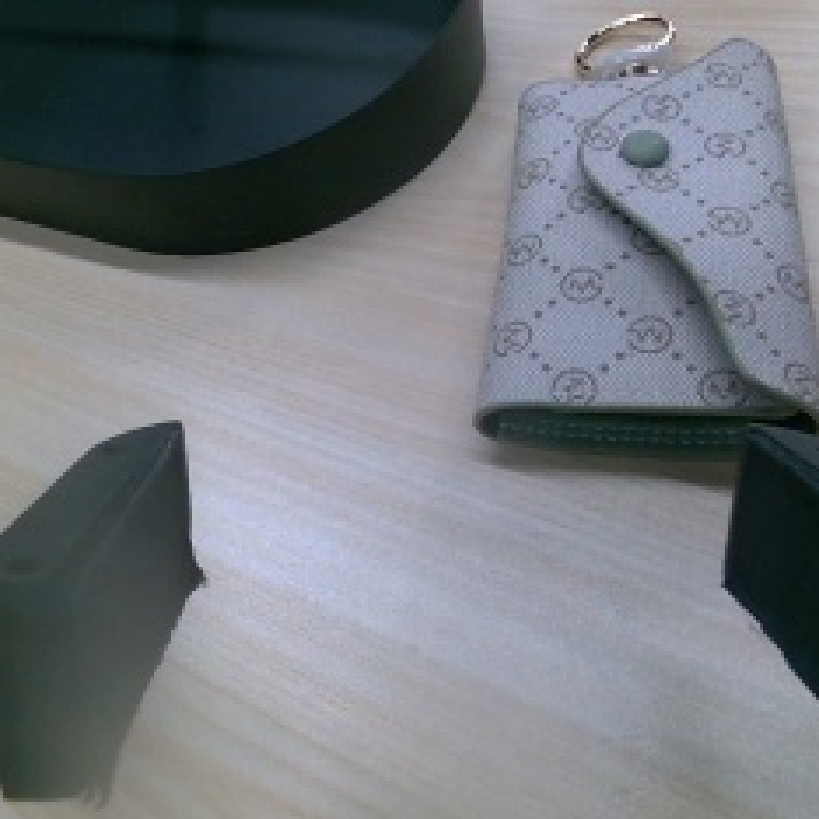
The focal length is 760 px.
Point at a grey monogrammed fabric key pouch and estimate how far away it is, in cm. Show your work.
Location: (652, 334)
Edge pixels: (500, 278), (799, 239)
Size in the image = sqrt((799 - 500)^2 + (278 - 239)^2) = 302 px
Real size: about 6.0 cm
Depth = focal length * real size / size in the image = 760 * 6.0 / 302 = 15.1 cm
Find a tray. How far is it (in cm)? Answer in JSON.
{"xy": [173, 127], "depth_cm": 24.7}
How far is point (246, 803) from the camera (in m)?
0.137
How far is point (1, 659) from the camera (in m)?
0.064
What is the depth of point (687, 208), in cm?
15.6
